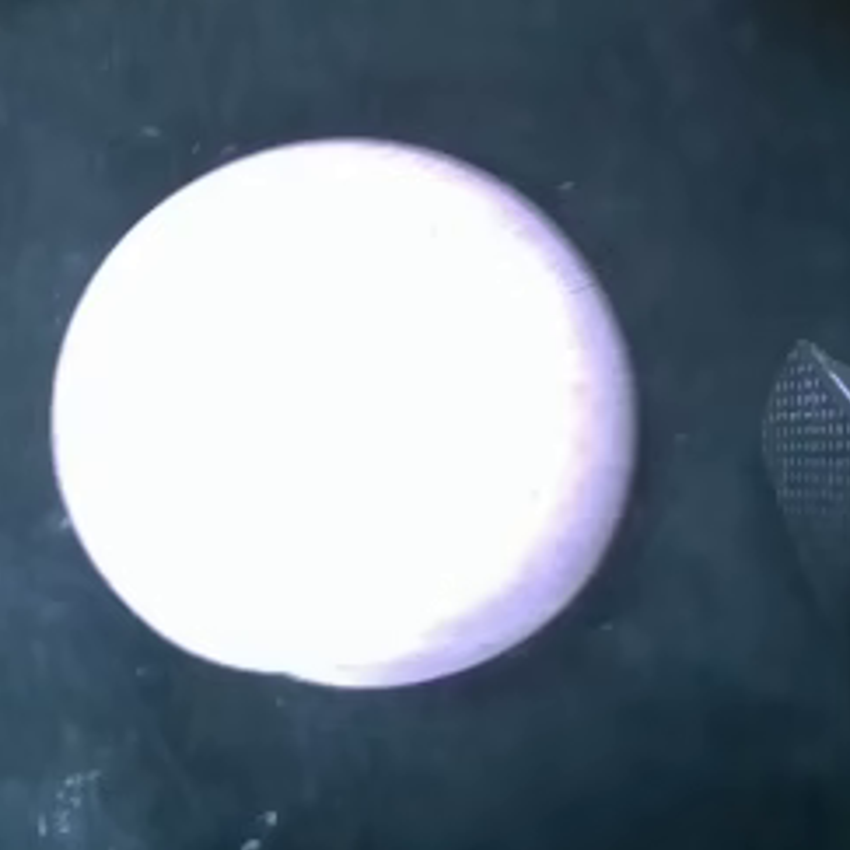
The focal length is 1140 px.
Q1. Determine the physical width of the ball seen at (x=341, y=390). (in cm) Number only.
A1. 6.4

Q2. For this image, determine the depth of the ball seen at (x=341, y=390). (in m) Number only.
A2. 0.116

